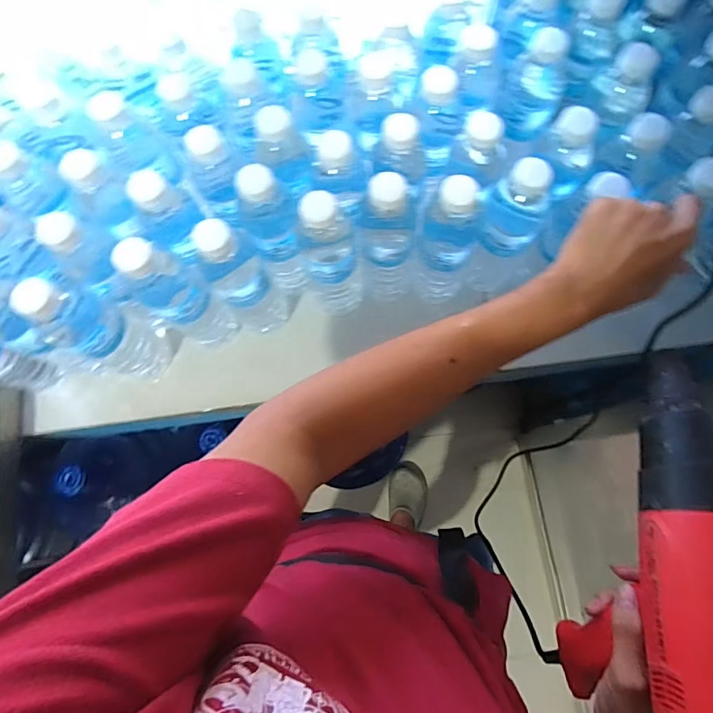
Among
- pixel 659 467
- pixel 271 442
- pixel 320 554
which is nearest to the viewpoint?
pixel 271 442

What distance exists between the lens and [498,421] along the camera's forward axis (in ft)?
4.389

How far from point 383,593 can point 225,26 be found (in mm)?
561

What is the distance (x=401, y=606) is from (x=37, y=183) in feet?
1.618

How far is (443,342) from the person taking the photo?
0.325 m

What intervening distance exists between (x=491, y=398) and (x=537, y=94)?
0.953 metres

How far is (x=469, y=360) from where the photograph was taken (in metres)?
0.330

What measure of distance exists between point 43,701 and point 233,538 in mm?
89

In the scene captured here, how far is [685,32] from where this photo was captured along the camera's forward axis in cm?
47.7

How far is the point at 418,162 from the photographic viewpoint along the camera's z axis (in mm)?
475

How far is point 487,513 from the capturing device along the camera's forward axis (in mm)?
1339

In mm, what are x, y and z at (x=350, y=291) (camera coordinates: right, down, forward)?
(-7, -79, 581)

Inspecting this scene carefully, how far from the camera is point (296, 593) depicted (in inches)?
13.48

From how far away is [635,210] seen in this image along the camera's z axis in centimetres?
34.0

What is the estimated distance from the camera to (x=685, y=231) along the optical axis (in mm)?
335

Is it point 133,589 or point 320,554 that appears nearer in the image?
point 133,589

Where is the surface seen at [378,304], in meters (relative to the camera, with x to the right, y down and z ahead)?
(0.028, -0.067, 0.600)

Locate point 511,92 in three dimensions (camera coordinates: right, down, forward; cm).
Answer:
(16.6, -28.2, 49.8)

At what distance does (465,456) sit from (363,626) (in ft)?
3.549

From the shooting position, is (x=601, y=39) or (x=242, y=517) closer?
(x=242, y=517)

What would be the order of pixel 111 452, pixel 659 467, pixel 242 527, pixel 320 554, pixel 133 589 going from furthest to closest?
1. pixel 111 452
2. pixel 320 554
3. pixel 659 467
4. pixel 242 527
5. pixel 133 589

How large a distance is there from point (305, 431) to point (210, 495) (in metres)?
0.077

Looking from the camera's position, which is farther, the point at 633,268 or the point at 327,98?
the point at 327,98
